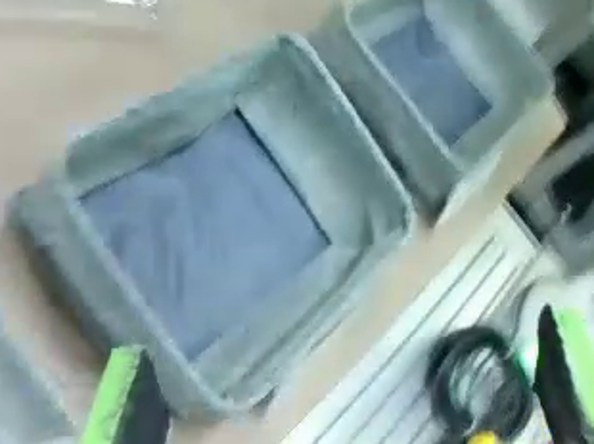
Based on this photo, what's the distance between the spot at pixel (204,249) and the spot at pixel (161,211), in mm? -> around 48 mm
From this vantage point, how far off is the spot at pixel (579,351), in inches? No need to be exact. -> around 5 in
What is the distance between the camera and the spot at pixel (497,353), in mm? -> around 879 mm
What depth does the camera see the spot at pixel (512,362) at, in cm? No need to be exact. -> around 87 cm
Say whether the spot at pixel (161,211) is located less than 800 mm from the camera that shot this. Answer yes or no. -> yes
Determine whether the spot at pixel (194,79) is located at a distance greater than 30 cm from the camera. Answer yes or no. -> yes
